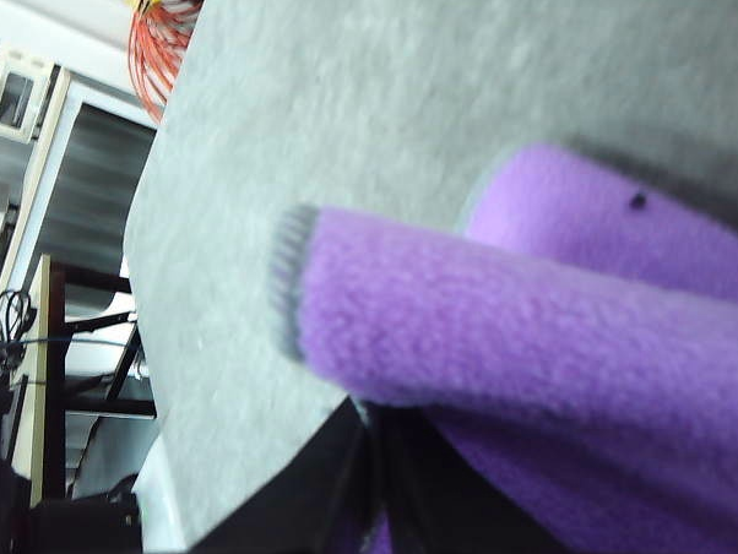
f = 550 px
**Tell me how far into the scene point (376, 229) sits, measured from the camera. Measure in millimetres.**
93 mm

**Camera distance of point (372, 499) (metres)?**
0.103 m

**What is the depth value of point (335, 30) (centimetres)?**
29.7 cm

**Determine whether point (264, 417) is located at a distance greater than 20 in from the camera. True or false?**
False

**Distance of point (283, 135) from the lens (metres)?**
0.322 m

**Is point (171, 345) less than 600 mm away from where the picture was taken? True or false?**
True

